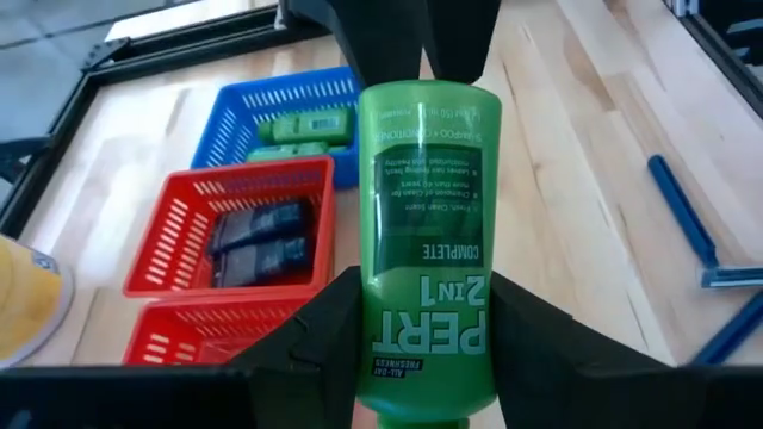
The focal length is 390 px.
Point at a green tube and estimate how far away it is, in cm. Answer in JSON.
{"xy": [426, 238], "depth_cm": 8.5}
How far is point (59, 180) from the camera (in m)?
0.46
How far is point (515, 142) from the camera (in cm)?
35.0
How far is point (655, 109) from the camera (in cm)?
33.8
